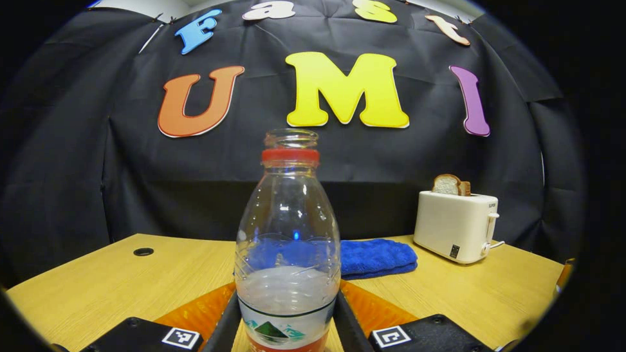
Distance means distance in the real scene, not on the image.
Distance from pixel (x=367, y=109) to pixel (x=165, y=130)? 0.595 m
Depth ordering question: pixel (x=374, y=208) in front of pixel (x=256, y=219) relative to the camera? Nope
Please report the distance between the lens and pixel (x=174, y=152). 0.485 m
